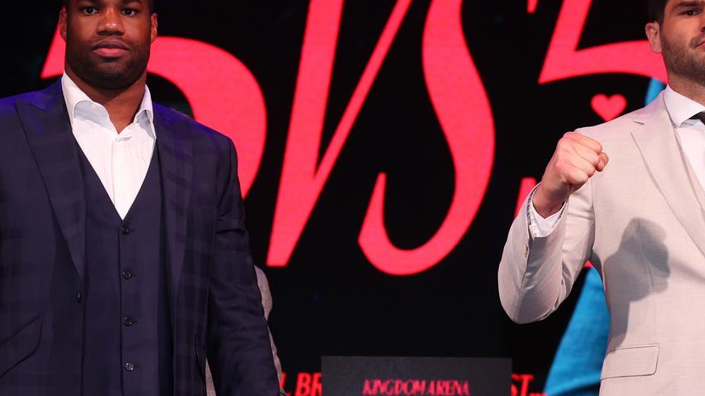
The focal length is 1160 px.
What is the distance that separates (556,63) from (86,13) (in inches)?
104

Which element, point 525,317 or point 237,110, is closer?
point 525,317

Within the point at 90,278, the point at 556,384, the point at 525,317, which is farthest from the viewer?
the point at 556,384

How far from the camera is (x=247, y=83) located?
15.5 ft

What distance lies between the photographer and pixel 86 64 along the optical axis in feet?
7.75

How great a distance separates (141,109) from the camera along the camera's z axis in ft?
7.82

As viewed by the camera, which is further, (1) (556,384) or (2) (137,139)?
(1) (556,384)

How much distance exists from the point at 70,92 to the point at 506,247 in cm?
98

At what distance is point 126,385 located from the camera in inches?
82.8

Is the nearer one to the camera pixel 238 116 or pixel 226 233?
pixel 226 233

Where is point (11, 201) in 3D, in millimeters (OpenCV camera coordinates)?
(-620, 7, 2142)

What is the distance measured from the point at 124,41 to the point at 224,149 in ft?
0.98

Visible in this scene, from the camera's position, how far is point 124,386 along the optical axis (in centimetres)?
210

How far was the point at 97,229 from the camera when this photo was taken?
2163mm

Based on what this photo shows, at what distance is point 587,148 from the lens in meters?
2.27

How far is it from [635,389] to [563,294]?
26 cm

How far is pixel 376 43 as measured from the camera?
4701mm

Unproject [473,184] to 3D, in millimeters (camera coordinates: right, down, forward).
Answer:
(481, -52, 4616)

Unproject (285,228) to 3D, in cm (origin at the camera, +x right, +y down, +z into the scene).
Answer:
(-27, 12, 465)

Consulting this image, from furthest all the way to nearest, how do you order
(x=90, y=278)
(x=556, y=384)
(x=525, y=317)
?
(x=556, y=384) > (x=525, y=317) > (x=90, y=278)

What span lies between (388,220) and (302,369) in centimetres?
68

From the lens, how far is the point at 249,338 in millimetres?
2293

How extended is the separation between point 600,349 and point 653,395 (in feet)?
6.91
